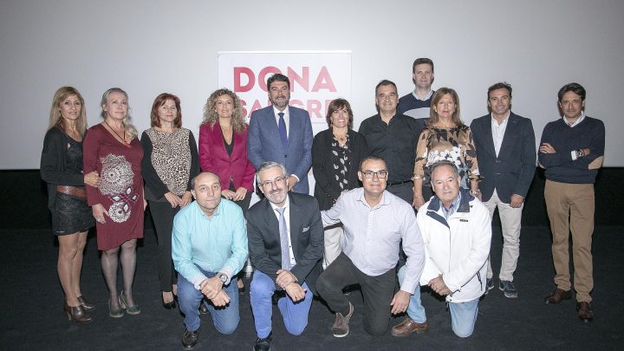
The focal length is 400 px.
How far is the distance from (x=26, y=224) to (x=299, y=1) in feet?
14.9

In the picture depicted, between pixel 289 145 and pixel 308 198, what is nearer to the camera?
pixel 308 198

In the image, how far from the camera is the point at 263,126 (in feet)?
11.0

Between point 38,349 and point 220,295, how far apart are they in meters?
1.24

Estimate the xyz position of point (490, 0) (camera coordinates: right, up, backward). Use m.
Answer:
(2.11, 2.06, -4.74)

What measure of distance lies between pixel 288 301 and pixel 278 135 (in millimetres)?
1346

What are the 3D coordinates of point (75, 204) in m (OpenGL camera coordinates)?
(-1.65, -0.21, -2.81)

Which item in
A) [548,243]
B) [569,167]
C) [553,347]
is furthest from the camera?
[548,243]

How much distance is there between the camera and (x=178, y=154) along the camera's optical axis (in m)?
3.06

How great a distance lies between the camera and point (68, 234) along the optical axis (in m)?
2.79

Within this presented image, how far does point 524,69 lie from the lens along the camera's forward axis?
15.9 ft

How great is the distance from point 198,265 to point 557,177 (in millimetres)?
2731

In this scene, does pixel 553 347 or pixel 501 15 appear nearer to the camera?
pixel 553 347

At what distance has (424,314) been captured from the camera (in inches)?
107

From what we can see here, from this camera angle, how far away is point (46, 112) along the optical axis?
16.4 ft

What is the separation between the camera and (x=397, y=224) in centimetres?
260

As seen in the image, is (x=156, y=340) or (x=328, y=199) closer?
(x=156, y=340)

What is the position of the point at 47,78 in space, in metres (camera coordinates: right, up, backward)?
(-3.23, 1.18, -4.90)

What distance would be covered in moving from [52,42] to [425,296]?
199 inches

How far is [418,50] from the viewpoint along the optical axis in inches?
189

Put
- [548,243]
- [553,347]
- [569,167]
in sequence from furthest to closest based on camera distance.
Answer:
[548,243] → [569,167] → [553,347]

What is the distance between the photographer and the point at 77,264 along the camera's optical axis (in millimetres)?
2955

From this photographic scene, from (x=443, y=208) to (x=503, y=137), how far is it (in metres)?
1.01
